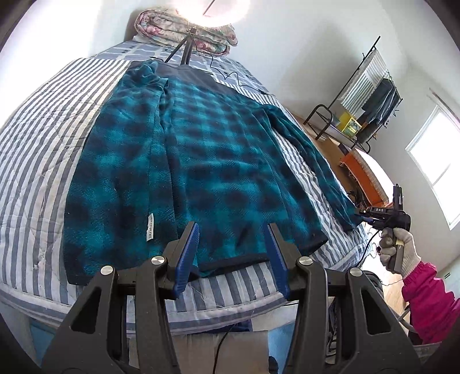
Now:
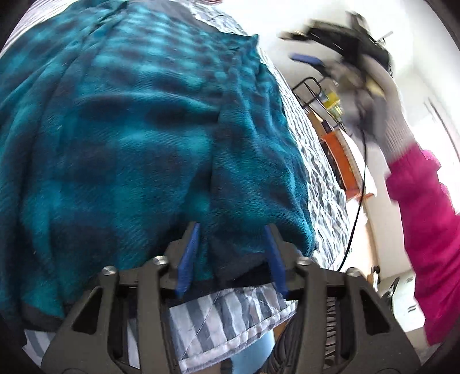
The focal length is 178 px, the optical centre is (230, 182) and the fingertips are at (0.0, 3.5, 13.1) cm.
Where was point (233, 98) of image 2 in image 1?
[262, 156]
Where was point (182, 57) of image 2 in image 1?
[223, 128]
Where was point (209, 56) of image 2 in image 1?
[239, 123]
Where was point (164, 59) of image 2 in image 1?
[214, 133]
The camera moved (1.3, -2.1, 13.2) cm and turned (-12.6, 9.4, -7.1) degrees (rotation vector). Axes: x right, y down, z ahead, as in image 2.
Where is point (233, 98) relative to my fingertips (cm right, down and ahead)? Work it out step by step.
Match in image 1: (262, 156)
Lens distortion: too large to triangulate
Depth ≈ 18.8 cm
Right of the camera ≈ 0.3 cm
Down from the camera ≈ -9.7 cm
From the fingertips = (right, down, depth) - fingertips = (0.3, -9.7, 18.8) - (0.0, 3.5, 13.1) = (0.3, -13.2, 5.7) cm
Between the fingers? no
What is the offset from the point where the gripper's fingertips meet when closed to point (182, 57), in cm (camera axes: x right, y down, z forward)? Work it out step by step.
Match in image 1: (223, 128)
Lens distortion: too large to triangulate
Depth ≈ 19.2 cm
Right of the camera ≈ -6.5 cm
Down from the camera ≈ -17.1 cm
From the fingertips = (right, down, depth) - fingertips = (-6.5, -17.1, 19.2) - (0.0, 3.5, 13.1) = (-6.5, -20.6, 6.1) cm
Between the fingers? no
